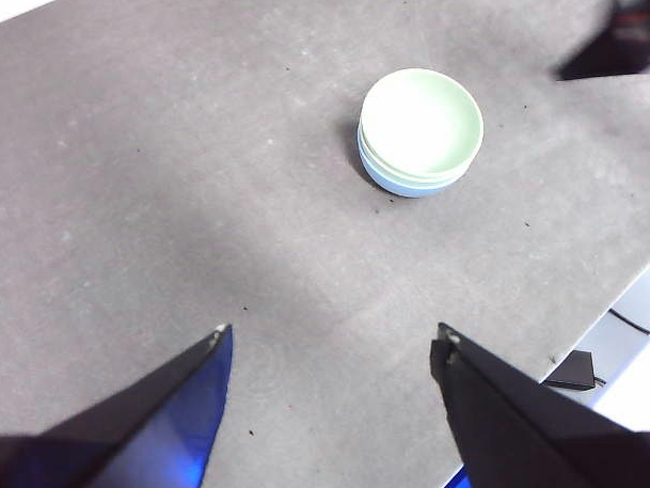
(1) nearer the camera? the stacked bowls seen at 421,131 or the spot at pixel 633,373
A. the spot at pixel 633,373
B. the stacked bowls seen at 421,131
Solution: A. the spot at pixel 633,373
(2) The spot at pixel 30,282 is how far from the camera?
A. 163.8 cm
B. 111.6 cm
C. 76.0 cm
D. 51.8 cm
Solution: D. 51.8 cm
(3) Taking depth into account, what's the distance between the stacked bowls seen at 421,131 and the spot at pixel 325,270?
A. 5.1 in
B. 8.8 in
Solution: B. 8.8 in
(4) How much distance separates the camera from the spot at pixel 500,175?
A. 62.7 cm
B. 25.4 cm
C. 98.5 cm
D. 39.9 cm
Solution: A. 62.7 cm
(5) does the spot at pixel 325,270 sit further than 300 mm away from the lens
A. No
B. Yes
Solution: B. Yes
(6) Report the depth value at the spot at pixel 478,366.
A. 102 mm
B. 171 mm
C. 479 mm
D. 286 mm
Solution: A. 102 mm
